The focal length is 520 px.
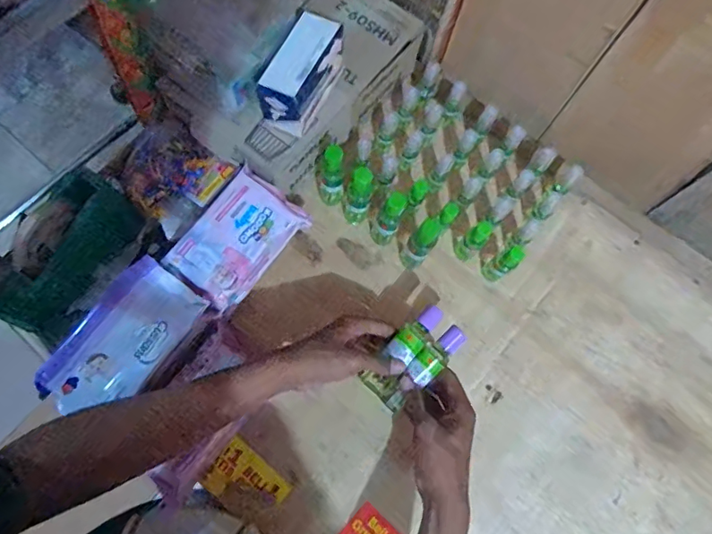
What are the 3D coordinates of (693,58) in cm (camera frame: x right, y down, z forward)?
(37.0, -23.0, 59.7)

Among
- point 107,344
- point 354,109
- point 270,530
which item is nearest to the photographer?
point 107,344

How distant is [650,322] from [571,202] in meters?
0.183

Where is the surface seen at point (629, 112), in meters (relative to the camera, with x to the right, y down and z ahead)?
(0.352, -0.200, 0.696)

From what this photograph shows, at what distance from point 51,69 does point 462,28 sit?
53.0cm

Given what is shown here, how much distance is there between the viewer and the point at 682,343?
0.681 meters

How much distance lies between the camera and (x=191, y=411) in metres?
0.469

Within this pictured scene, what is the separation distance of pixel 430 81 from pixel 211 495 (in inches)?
23.30

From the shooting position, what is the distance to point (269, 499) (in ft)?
1.951

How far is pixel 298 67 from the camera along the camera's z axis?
22.23 inches

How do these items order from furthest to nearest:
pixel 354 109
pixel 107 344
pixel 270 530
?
pixel 354 109 > pixel 270 530 > pixel 107 344

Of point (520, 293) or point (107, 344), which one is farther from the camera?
point (520, 293)

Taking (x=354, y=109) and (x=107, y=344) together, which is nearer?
(x=107, y=344)

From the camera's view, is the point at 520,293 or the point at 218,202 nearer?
the point at 218,202

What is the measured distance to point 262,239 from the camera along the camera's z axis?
61.2cm

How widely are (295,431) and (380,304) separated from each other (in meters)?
0.190

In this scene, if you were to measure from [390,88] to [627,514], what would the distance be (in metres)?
0.606

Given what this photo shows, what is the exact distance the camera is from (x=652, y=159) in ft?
2.385

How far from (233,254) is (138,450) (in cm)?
24.2

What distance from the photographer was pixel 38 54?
493mm

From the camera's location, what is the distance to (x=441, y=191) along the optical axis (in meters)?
0.706

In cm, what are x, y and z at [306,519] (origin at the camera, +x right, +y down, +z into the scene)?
(-5.7, 28.9, 59.0)

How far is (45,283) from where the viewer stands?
589 mm
